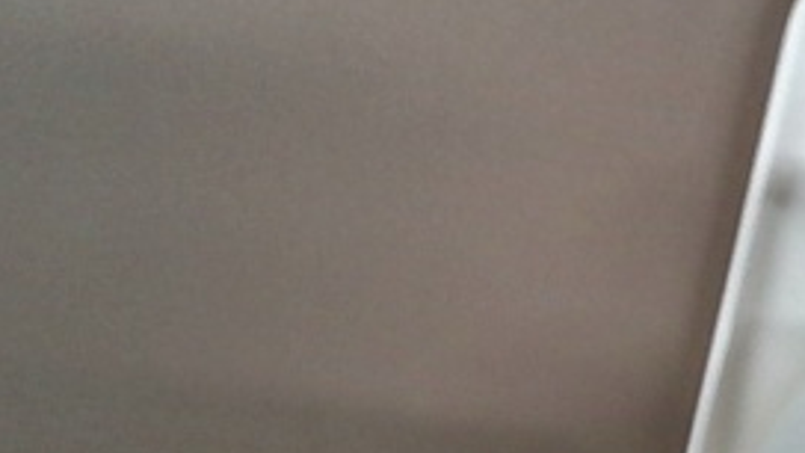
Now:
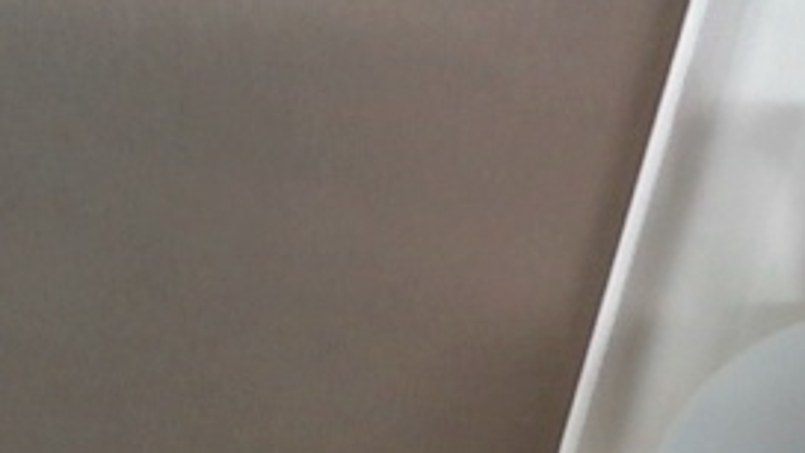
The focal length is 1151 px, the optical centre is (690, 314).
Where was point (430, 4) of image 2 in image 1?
[559, 74]
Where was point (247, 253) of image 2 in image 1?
[420, 288]
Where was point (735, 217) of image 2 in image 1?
out of view
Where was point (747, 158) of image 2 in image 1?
out of view
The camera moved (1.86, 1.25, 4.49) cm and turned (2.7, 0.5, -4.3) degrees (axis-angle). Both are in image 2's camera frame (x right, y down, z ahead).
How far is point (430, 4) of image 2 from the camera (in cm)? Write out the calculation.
In image 1: (559, 74)
Lens distortion: small
With the camera's turn undone = (559, 74) rotated by (-2.7, -0.5, 4.3) degrees = (566, 120)
Disparity in x = 566 − 430 = 136 px
Pixels from centre = 566 − 690 = -124 px
Depth = (focal length × move right − pixels from centre × move ahead) ÷ disparity = (1151 × 1.86 − (-124) × 4.49) ÷ 136 = (2140.86 − (-556.76)) ÷ 136 = 2697.62 ÷ 136 = 19.8 cm
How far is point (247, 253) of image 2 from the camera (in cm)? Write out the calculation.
In image 1: (420, 288)
Lens distortion: small
With the camera's turn undone = (420, 288) rotated by (-2.7, -0.5, 4.3) degrees = (410, 322)
Disparity in x = 410 − 247 = 163 px
Pixels from centre = 410 − 690 = -280 px
Depth = (focal length × move right − pixels from centre × move ahead) ÷ disparity = (1151 × 1.86 − (-280) × 4.49) ÷ 163 = (2140.86 − (-1257.2)) ÷ 163 = 3398.06 ÷ 163 = 20.8 cm
